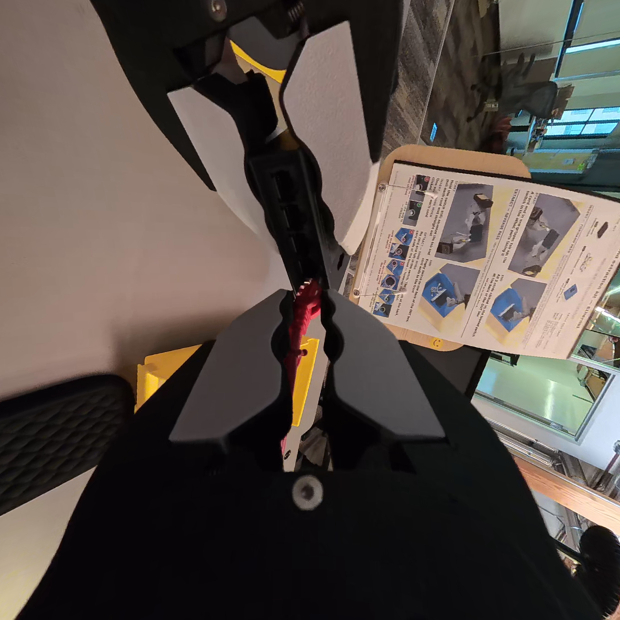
In this image, the depth of the red plug at 308,297 is roughly 136 millimetres.
The estimated depth of the spot at pixel 104,347 from the camera is 326 millimetres.
The camera is separated from the spot at pixel 491,300 by 469 millimetres.
